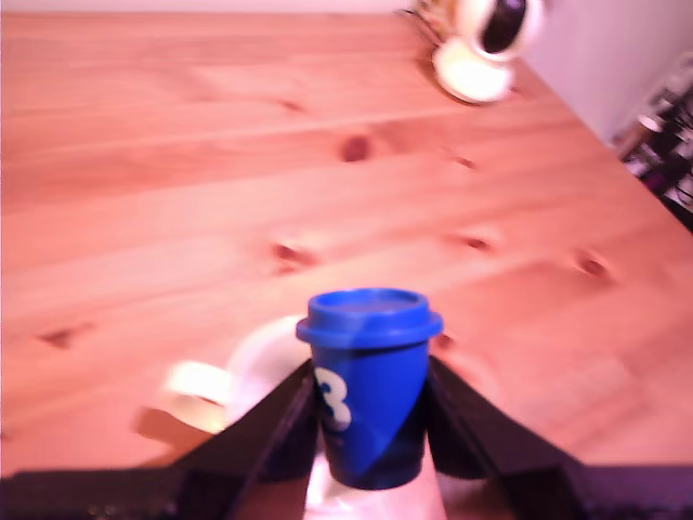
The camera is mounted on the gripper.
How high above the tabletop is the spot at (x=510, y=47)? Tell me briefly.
It's 65 mm up.

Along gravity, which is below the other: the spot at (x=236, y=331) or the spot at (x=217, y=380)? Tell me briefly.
It's the spot at (x=236, y=331).

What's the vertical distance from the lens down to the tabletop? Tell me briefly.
It's 283 mm up.

